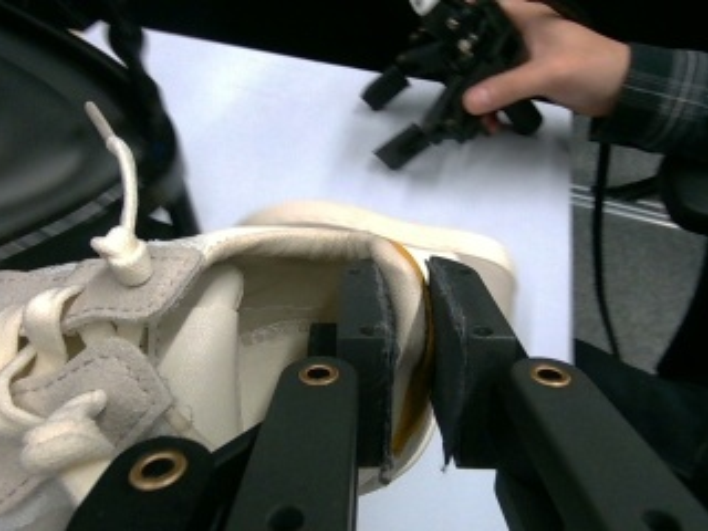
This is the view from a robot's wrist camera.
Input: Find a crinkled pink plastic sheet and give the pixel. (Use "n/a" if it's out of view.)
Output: n/a
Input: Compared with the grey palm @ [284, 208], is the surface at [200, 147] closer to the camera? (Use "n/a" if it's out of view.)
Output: n/a
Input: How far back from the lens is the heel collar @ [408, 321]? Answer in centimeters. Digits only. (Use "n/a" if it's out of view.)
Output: 9.7
